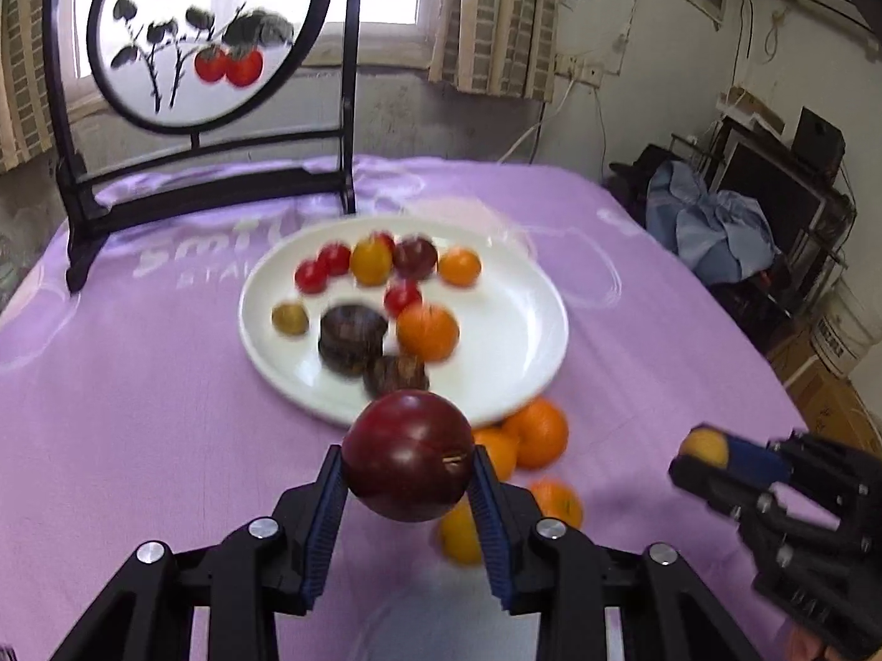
<question>gripper aperture needed for the round dark-red plum? A rough figure will do.</question>
<answer>37 mm</answer>
<question>Is the round dark-red plum nearer to the camera than the purple tablecloth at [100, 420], or the other way round?</question>
<answer>The round dark-red plum</answer>
<question>Please estimate how far the round dark-red plum at [409, 455] lies from the purple tablecloth. A rough figure will do.</question>
<answer>259 mm</answer>
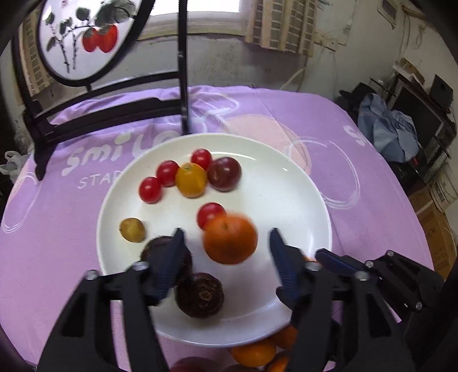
<question>gripper aperture needed for the yellow tomato? A rough figure will do.</question>
<answer>37 mm</answer>
<question>Please estimate how far the yellow tomato at [191, 180] lies from the white plate at [286, 200]. A rough figure will do.</question>
<answer>120 mm</answer>
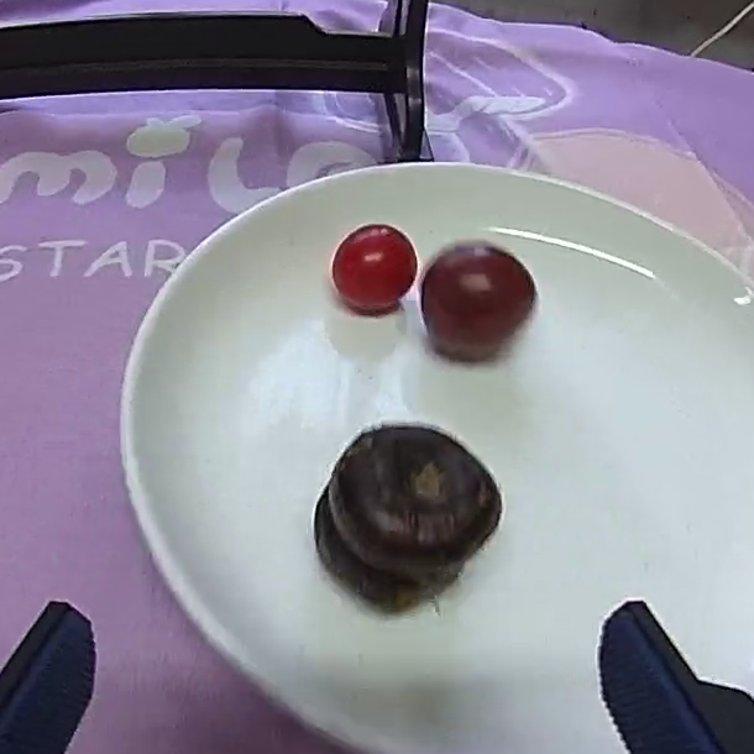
<question>gripper aperture needed for the small red tomato? A rough figure will do.</question>
<answer>31 mm</answer>
<question>Please estimate how far the small red tomato at [373, 267] lies from the white plate at [702, 493]. A rough figure will do.</question>
<answer>143 mm</answer>
